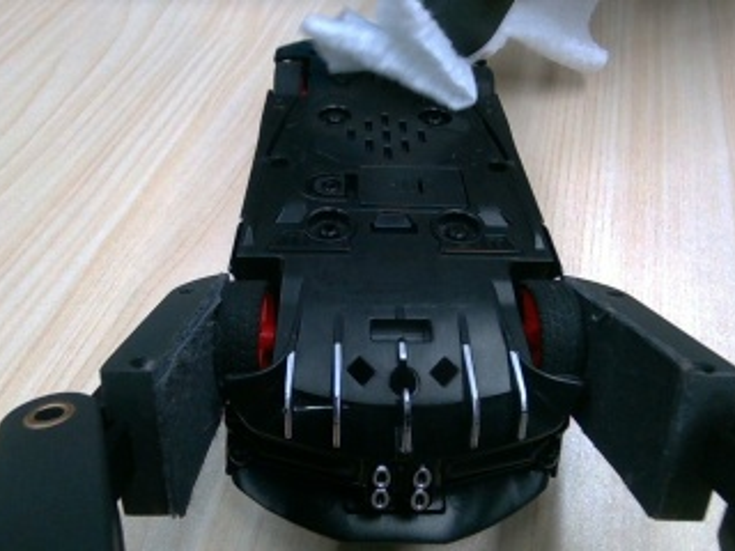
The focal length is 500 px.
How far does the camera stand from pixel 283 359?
7.6 cm

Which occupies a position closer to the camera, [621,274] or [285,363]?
[285,363]

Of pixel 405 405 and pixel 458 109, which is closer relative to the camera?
pixel 405 405

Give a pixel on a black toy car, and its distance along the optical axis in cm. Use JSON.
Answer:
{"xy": [396, 216], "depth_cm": 9.7}

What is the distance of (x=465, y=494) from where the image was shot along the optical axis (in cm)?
8.1

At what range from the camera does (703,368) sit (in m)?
0.065

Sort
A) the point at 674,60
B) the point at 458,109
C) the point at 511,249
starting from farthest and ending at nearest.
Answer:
the point at 674,60
the point at 458,109
the point at 511,249

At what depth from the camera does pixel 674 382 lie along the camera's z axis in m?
0.065

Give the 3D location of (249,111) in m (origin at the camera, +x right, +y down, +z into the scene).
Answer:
(-0.046, -0.063, 0.191)

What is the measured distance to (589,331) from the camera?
8.3cm

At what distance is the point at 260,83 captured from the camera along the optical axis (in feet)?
0.656

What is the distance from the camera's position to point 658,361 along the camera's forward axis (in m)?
0.068

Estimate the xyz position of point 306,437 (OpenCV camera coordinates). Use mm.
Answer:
(-9, 24, 74)

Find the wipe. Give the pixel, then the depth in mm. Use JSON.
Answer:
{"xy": [414, 40], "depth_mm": 127}

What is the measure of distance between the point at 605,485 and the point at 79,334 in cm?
14.1

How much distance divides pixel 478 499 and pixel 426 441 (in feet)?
0.055

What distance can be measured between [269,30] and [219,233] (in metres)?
0.115

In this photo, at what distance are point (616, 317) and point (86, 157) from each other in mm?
186

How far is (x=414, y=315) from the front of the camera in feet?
0.266
